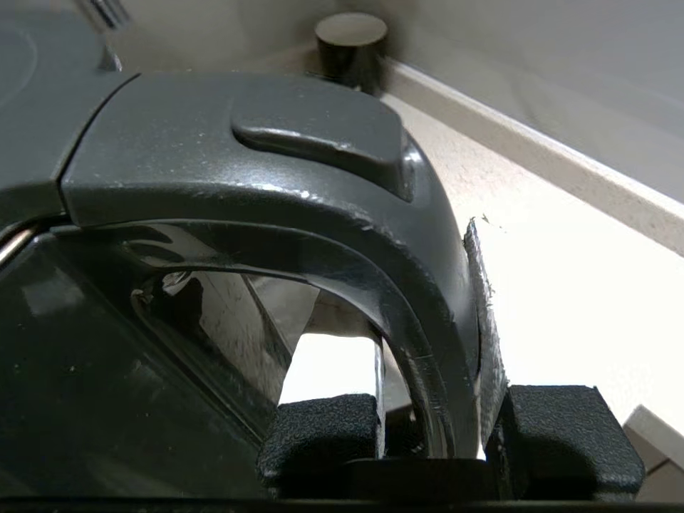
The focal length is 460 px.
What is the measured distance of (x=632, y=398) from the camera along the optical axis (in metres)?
0.37

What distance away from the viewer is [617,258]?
0.47 m

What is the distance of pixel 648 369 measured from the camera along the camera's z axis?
382mm

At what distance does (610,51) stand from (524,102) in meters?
0.11

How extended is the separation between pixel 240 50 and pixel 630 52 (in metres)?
0.47

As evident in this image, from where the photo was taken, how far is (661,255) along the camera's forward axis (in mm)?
455

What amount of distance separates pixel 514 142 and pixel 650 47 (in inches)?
6.98

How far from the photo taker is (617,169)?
466mm

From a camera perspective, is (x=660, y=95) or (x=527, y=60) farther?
(x=527, y=60)

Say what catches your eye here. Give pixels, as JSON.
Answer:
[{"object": "kettle", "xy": [102, 341]}]

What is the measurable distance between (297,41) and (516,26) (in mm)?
337

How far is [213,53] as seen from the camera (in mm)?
616

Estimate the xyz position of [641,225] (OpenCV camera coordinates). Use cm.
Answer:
(31.3, -3.3, 46.2)

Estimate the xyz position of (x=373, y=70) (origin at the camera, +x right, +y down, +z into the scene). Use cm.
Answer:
(4.3, -24.6, 61.7)

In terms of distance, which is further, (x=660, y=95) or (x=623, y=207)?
(x=623, y=207)

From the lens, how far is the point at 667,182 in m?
0.43

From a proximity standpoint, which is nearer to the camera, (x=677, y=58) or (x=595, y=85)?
(x=677, y=58)

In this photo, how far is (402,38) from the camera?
60.0 centimetres
